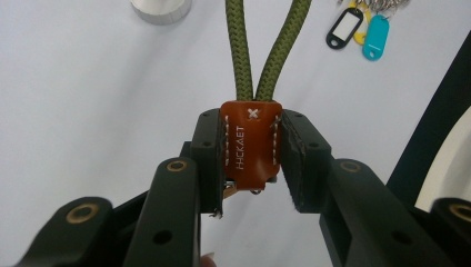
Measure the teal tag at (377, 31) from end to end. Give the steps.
Real size ≈ 4.8 cm
Opposite edges: (370, 59), (382, 15)
Apparent size = √((382 − 370)² + (59 − 15)²) = 46 px
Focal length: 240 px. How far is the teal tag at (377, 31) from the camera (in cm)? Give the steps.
Depth = focal length × real size ÷ apparent size = 240 × 4.8 ÷ 46 = 25.0 cm
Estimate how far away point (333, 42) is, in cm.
24.0
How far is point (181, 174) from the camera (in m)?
0.07
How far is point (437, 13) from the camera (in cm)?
25.3
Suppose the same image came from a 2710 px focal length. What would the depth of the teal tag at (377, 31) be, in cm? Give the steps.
Depth = focal length × real size ÷ apparent size = 2710 × 4.8 ÷ 46 = 282.8 cm
